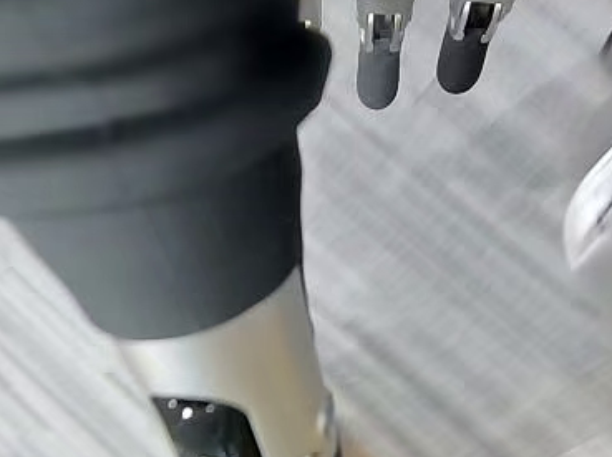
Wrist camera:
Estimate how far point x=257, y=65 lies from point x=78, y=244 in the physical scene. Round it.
about 4 centimetres

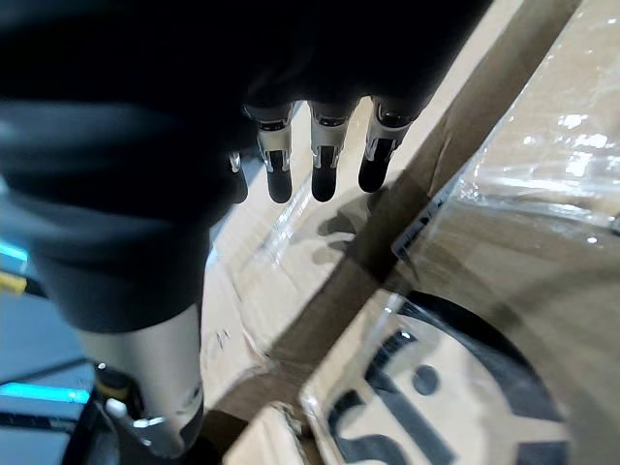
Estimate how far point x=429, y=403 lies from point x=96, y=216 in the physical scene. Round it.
about 12 centimetres

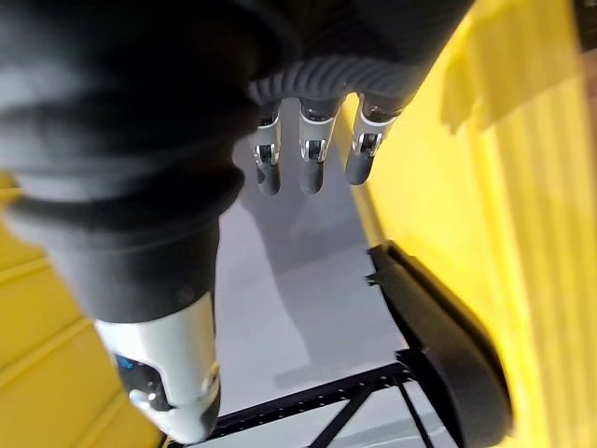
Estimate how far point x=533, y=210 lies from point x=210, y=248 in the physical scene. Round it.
about 19 centimetres

